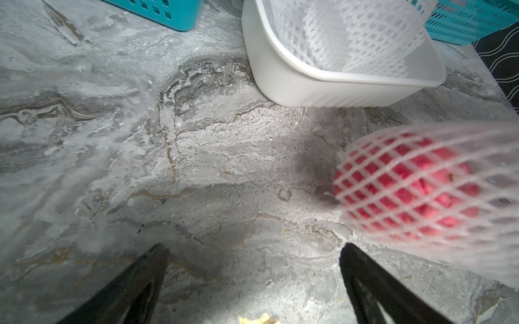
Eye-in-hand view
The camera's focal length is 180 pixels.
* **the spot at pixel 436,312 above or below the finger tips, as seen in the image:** below
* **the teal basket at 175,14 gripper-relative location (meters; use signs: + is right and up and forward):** -0.076, +0.121, +0.149
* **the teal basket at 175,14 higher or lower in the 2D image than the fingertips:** higher
